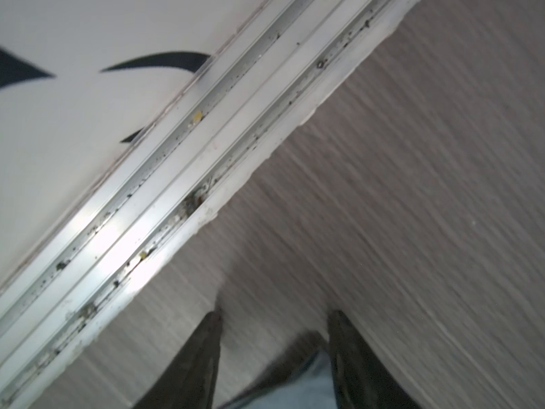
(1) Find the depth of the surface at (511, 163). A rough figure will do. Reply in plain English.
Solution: The surface at (511, 163) has a depth from the camera of 0.09 m.
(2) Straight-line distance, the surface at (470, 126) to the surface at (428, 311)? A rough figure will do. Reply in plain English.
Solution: The surface at (470, 126) and the surface at (428, 311) sit about 0.07 m from each other.
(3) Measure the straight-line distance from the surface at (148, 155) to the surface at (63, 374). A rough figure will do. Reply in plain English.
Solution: Measured in 3D, the distance from the surface at (148, 155) to the surface at (63, 374) is 0.11 m.
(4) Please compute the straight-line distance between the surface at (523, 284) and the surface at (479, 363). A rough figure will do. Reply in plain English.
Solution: The real-world distance between the surface at (523, 284) and the surface at (479, 363) is approximately 0.04 m.
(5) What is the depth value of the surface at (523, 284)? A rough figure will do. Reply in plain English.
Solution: The surface at (523, 284) appears at a camera distance of 0.10 m.
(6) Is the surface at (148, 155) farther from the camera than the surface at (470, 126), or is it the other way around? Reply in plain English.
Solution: Between the surface at (148, 155) and the surface at (470, 126), the object deeper in the scene is the surface at (148, 155).
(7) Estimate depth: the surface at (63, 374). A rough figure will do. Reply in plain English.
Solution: Seen from the camera, the surface at (63, 374) lies at a depth of 0.10 m.
